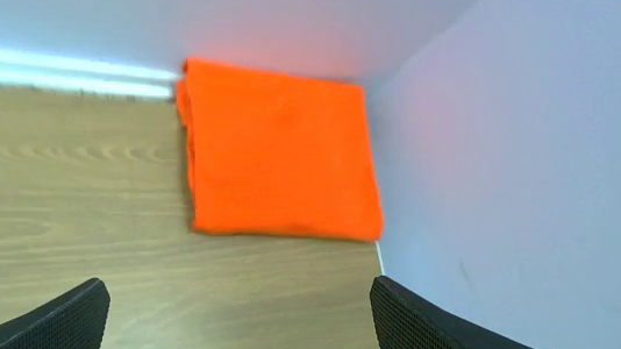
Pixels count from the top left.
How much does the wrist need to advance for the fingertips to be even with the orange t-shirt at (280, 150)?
0.312 meters
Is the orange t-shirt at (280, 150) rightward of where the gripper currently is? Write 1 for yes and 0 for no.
1
